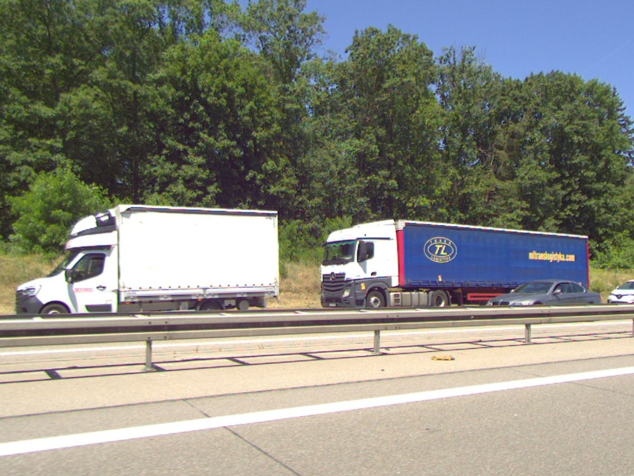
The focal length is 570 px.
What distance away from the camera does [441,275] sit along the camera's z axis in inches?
1044

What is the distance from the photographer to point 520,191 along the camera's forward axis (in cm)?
6572

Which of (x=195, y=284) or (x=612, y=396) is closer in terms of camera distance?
(x=612, y=396)

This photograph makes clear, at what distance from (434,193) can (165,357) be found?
48658 mm

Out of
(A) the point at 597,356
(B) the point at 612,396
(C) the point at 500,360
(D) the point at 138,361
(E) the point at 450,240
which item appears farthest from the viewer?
(E) the point at 450,240

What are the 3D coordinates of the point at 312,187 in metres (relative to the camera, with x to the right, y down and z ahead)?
(-0.50, -4.86, 57.63)

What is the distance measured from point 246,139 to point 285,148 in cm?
746

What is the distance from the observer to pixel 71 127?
37243 mm

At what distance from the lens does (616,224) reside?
227 ft

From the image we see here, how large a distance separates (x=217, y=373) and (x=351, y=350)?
2827 millimetres

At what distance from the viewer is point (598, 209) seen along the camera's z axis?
6713 centimetres

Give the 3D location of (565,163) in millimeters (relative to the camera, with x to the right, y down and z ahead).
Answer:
(31344, -9039, 74076)

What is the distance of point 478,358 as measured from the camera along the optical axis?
9091mm

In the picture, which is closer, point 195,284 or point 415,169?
point 195,284

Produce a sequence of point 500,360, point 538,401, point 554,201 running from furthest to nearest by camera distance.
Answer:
point 554,201 > point 500,360 > point 538,401

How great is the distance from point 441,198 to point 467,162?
332 inches

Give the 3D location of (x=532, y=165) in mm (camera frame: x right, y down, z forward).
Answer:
(23275, -7507, 63141)

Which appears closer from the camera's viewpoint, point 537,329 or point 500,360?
point 500,360

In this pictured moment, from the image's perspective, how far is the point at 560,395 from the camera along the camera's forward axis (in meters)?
6.57

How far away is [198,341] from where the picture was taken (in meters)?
10.7

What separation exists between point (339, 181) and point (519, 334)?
37.8 metres

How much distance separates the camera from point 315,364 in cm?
803

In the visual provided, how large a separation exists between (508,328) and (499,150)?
53439mm
